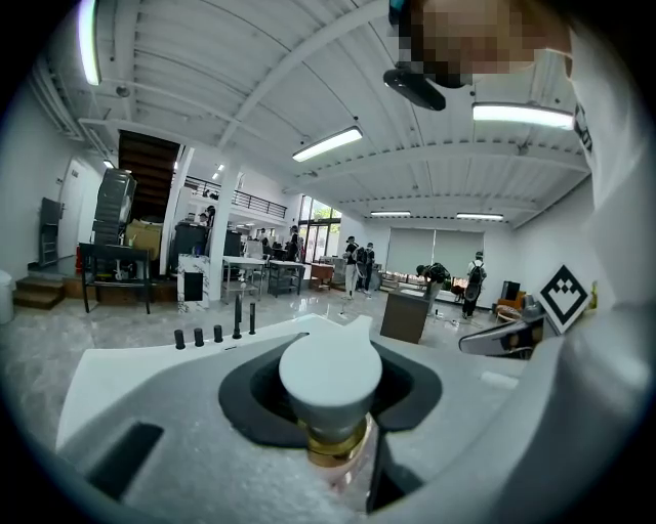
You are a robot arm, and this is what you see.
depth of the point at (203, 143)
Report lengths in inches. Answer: That's 72.5 inches.
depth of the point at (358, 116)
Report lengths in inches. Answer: That's 61.8 inches.
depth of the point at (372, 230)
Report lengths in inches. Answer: That's 205.6 inches.
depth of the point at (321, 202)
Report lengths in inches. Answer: That's 172.4 inches.
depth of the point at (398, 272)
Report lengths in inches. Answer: That's 196.8 inches.
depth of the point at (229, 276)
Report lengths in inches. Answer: That's 94.1 inches.
